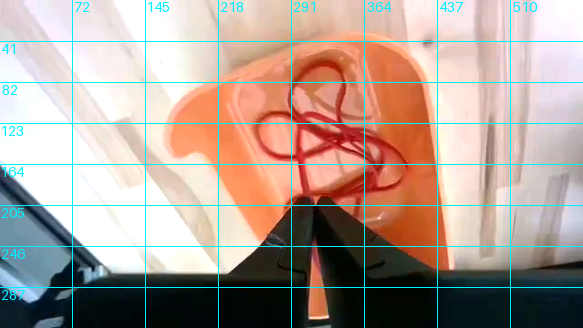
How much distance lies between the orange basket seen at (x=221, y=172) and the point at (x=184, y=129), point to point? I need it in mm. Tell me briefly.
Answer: That's roughly 38 millimetres.
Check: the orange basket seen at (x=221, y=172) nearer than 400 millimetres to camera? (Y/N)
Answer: Y
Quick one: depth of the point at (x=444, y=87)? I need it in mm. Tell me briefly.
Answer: Looks like 163 millimetres.
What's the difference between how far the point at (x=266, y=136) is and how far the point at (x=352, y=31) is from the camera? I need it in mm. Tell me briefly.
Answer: Something like 32 millimetres.
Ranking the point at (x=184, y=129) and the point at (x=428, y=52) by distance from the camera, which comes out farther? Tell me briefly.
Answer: The point at (x=428, y=52), I'd say.
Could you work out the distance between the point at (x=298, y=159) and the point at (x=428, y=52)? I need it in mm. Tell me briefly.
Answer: About 95 millimetres, straight-line.
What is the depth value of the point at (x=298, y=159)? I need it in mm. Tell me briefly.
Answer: That's 191 millimetres.
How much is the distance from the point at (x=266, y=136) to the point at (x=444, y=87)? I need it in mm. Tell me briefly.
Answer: I get 105 millimetres.
